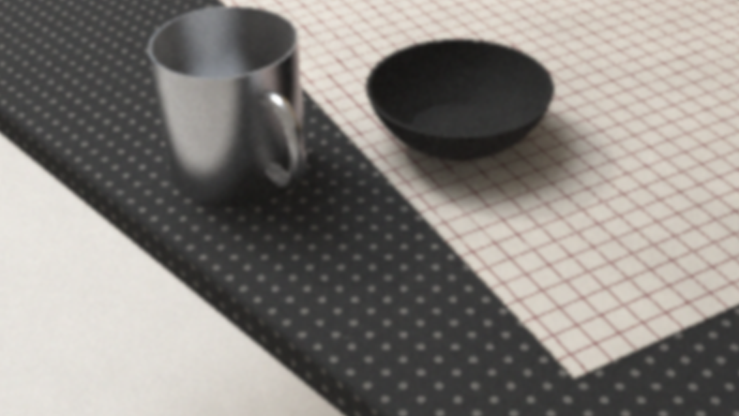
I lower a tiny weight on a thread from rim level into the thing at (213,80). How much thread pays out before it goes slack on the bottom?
approx. 9.0 centimeters
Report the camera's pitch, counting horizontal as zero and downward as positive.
approx. 38 deg
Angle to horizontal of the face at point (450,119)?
approx. 1 deg
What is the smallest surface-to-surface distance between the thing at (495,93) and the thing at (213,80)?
approx. 4.4 centimeters
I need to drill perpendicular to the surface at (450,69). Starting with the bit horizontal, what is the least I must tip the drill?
approx. 34 deg
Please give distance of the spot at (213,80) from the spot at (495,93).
approx. 23.1 centimeters
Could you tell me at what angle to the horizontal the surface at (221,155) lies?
approx. 89 deg
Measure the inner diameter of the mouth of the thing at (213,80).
approx. 9.3 centimeters
